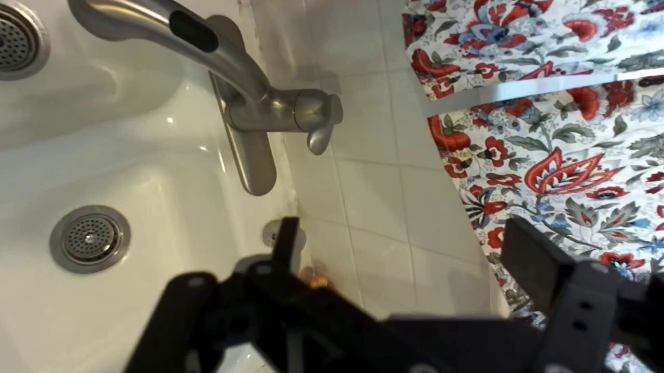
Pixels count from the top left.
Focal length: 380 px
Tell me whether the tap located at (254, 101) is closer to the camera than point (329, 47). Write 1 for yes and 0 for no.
1
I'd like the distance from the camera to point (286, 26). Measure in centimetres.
51.1 centimetres.
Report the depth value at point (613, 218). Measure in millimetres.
295 millimetres.
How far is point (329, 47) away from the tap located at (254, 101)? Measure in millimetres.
130 millimetres.
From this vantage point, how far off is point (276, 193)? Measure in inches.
24.4 inches.
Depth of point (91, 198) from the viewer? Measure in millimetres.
622 millimetres.
